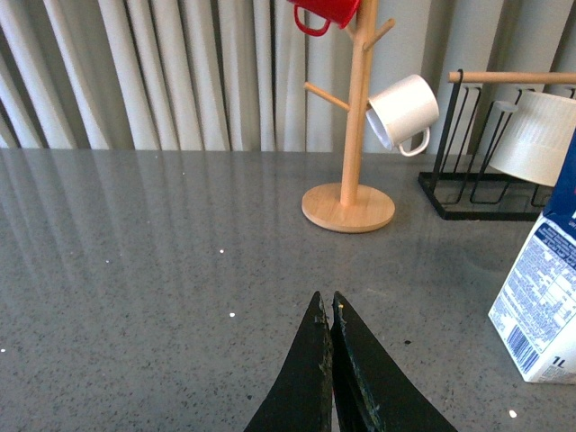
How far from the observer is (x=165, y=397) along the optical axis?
0.848 feet

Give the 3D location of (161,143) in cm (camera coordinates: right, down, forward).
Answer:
(-24.6, -15.2, 69.8)

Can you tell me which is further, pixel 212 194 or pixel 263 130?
pixel 263 130

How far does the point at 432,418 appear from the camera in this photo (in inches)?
2.33

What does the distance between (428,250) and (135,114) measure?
1.842 ft

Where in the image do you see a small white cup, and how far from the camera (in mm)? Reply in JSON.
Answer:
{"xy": [403, 111], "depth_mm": 405}

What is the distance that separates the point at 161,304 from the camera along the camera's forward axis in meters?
0.341

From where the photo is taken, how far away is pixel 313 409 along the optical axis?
0.198 ft

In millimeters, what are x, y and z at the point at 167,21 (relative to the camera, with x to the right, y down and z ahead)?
(-192, -321, 571)

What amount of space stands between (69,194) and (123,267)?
0.750 feet

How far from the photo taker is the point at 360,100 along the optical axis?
0.411 meters

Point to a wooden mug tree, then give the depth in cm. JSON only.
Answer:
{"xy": [354, 135], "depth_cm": 43.4}

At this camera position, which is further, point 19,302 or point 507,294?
point 19,302

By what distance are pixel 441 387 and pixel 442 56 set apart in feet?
1.839

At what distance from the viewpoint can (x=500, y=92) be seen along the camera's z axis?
560mm

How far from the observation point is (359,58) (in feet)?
1.269

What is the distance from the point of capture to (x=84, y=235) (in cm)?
44.2

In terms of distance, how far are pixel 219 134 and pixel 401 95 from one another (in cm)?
37.9

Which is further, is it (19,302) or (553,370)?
(19,302)
